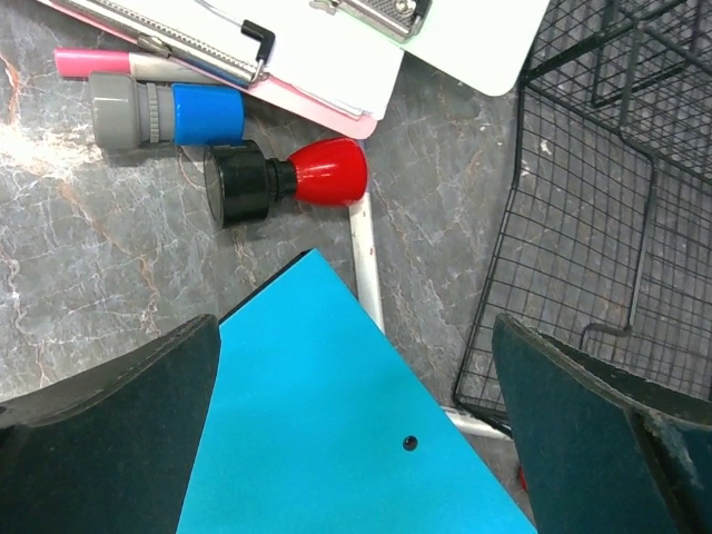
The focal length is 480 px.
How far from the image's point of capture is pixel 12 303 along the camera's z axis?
0.212 m

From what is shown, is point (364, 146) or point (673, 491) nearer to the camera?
point (673, 491)

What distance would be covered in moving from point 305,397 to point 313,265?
64 mm

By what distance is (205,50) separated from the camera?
0.217 meters

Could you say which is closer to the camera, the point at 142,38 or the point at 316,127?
the point at 142,38

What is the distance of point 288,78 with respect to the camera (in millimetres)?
229

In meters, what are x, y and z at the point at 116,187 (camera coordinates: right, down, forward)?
(-0.114, -0.038, 0.229)

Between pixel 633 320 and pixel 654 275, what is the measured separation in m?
0.043

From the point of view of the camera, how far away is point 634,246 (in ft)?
1.167

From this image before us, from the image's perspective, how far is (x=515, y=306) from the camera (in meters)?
0.314

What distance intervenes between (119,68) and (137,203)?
0.062m

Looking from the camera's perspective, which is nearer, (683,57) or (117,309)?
(117,309)

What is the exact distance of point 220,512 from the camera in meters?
0.222

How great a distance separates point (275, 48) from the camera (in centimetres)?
22.7

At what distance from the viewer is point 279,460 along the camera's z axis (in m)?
0.230

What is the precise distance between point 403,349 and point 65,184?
19.4 cm

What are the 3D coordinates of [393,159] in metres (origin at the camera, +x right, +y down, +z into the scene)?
(0.022, -0.063, 0.284)
